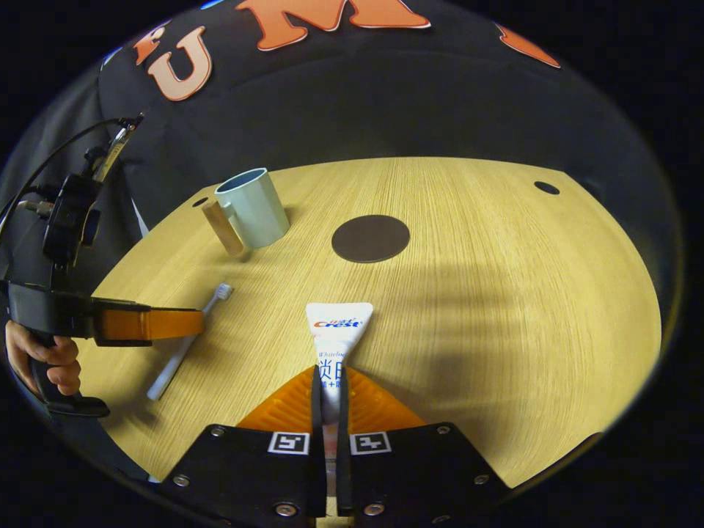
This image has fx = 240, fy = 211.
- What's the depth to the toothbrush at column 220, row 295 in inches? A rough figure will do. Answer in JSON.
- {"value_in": 9}
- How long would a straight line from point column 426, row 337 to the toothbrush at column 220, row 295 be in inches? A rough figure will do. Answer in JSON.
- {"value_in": 8}
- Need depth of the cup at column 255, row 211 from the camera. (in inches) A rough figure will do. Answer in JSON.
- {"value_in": 10}
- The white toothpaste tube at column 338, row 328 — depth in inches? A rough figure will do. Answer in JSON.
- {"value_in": 6}
